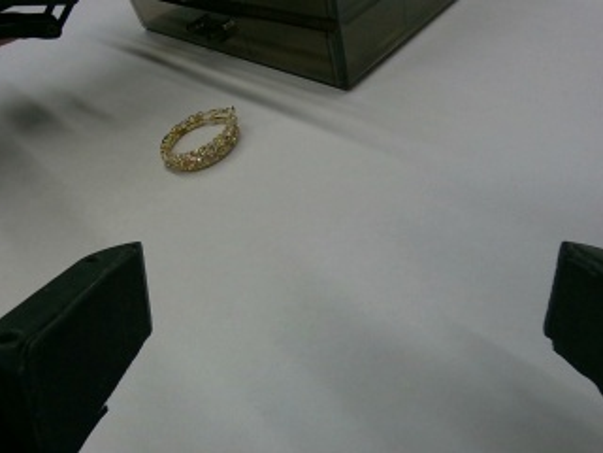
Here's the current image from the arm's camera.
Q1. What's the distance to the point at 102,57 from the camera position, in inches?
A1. 13.5

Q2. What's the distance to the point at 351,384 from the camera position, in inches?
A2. 4.9

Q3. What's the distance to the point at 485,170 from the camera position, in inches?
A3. 6.5

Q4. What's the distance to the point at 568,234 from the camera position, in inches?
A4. 5.4

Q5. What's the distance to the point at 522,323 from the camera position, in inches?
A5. 4.8

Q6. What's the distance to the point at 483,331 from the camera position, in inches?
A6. 4.9

